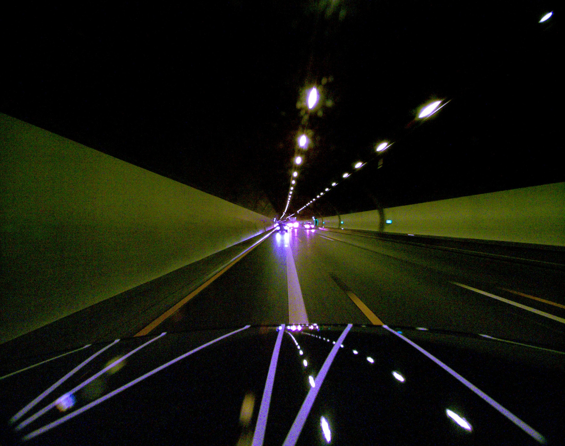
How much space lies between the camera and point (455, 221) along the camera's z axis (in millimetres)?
14999

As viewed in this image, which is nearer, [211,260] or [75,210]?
[75,210]

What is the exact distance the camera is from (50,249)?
3260mm

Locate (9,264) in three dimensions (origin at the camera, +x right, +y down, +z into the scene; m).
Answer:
(-3.81, 0.55, 2.76)

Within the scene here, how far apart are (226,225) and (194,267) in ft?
19.2

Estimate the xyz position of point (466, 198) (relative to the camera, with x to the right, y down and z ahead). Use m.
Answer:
(12.72, -1.88, 13.81)

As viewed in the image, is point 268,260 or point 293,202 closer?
point 268,260

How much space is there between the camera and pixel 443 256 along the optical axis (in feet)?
30.2

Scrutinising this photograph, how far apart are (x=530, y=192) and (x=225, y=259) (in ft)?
51.6

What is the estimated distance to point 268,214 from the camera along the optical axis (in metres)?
43.3

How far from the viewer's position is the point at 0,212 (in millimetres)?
2711

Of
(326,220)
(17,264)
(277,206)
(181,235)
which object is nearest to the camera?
(17,264)

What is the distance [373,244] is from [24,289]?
1556cm

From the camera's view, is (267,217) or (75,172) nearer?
(75,172)

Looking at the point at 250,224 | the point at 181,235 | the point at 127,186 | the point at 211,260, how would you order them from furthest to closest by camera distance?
1. the point at 250,224
2. the point at 211,260
3. the point at 181,235
4. the point at 127,186

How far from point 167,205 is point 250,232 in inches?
572

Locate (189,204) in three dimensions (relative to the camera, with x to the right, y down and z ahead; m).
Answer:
(-3.75, -0.81, 7.89)

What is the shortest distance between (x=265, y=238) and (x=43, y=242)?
18871mm

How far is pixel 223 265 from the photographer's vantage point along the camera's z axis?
7.90 metres

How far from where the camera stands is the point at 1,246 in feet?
8.91

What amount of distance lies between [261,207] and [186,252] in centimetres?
2092

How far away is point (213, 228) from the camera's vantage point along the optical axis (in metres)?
10.6

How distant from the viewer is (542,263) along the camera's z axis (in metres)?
5.73
